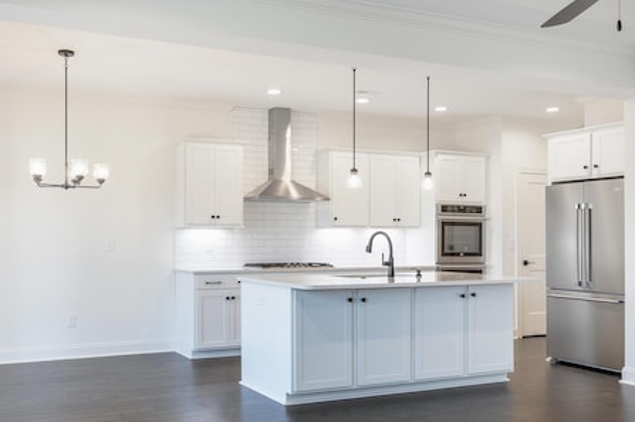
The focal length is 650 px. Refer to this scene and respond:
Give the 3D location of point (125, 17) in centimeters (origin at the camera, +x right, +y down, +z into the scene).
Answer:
(-109, -109, 361)

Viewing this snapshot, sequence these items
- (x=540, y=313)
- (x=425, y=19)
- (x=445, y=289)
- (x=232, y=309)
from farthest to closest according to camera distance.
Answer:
1. (x=540, y=313)
2. (x=232, y=309)
3. (x=445, y=289)
4. (x=425, y=19)

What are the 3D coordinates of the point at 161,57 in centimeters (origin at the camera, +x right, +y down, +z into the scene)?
(-131, -129, 536)

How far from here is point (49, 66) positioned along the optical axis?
18.2ft

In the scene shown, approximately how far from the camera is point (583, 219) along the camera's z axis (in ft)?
21.3

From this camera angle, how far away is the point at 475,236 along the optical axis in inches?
331

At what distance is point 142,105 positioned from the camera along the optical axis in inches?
272

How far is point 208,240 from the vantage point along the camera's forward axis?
7229 mm

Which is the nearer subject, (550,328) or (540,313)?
(550,328)

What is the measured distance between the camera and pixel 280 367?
15.8 ft

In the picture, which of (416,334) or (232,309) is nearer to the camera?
(416,334)

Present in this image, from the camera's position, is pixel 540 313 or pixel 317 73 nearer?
pixel 317 73

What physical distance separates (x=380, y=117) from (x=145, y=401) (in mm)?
4865

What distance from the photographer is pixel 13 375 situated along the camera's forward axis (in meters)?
5.53

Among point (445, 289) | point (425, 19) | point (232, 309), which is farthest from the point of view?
point (232, 309)

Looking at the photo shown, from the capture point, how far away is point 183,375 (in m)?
5.69

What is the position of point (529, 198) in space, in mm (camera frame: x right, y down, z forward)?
(2701, -161, 8577)

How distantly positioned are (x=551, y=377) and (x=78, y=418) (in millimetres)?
4129

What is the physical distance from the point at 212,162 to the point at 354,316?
9.10 ft

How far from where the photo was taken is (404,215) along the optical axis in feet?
27.1

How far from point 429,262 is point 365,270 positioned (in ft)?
3.48

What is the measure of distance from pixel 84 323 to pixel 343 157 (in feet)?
11.6

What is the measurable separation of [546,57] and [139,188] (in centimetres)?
417
